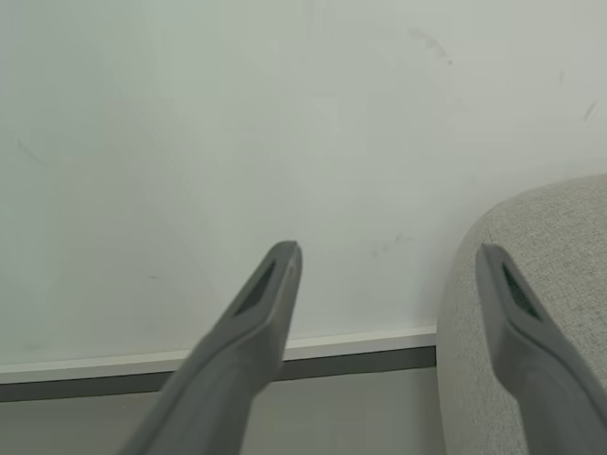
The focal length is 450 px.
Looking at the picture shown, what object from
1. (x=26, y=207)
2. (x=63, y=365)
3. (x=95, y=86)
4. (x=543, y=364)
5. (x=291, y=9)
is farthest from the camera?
(x=63, y=365)

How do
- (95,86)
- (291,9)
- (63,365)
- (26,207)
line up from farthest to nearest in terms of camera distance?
(63,365), (26,207), (95,86), (291,9)

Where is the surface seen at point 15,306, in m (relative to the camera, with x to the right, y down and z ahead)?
(-0.368, 0.103, 0.640)

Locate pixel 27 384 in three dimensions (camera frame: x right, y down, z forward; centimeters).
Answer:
(-38.6, 22.3, 69.7)

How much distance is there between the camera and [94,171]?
1.714 feet

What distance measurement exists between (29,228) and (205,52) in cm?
30.7

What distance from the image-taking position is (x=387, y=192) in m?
0.489

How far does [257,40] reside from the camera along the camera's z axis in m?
0.428

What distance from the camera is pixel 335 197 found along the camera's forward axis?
1.644 feet

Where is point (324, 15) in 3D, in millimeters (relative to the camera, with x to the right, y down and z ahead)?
(18, -193, 407)

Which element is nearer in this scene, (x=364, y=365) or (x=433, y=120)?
(x=433, y=120)

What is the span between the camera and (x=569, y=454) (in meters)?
0.054

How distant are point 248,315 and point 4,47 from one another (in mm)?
500

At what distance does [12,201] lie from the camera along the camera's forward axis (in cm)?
55.6

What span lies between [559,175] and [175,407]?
0.488 m

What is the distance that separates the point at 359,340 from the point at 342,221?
180mm

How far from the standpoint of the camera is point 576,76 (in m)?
0.393

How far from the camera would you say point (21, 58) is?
0.469m

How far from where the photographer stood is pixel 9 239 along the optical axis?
0.585m

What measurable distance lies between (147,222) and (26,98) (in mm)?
166

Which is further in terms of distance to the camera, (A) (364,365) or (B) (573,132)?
(A) (364,365)

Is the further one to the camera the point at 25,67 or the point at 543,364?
the point at 25,67

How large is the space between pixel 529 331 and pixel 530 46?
0.408 metres
